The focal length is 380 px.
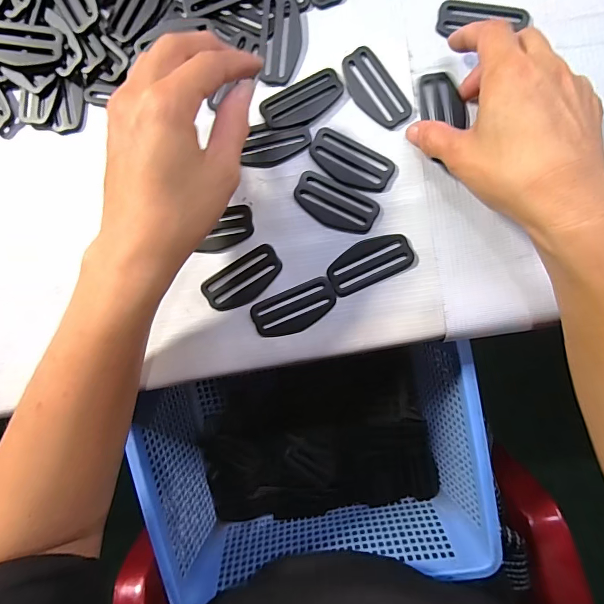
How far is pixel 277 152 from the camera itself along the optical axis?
271 millimetres

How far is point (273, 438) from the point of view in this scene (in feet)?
1.394

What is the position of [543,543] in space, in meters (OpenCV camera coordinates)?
(0.242, 0.241, 0.397)

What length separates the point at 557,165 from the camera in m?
0.185

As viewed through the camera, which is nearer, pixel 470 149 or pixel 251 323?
pixel 470 149

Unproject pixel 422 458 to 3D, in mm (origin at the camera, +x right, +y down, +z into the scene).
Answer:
(127, 167, 415)

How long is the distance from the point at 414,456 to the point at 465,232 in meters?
0.260

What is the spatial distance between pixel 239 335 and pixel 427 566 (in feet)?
0.923

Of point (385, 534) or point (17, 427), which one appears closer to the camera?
point (17, 427)

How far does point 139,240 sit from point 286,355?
0.132 m

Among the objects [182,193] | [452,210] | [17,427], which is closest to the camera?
[182,193]

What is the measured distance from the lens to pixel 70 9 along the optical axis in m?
0.261

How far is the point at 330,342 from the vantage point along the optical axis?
27.2cm

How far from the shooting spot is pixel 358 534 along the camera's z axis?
39.2 centimetres

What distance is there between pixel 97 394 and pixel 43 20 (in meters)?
0.266

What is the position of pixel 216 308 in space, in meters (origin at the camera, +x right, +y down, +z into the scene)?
(-0.062, 0.004, 0.274)

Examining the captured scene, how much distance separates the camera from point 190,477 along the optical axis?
1.325ft

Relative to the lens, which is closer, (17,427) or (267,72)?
(17,427)

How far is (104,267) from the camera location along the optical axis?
187 millimetres

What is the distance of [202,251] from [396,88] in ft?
0.583

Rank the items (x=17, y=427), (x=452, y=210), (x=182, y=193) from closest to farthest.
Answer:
1. (x=182, y=193)
2. (x=17, y=427)
3. (x=452, y=210)

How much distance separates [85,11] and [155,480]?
380 mm

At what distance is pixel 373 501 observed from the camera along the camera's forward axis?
42.6 centimetres
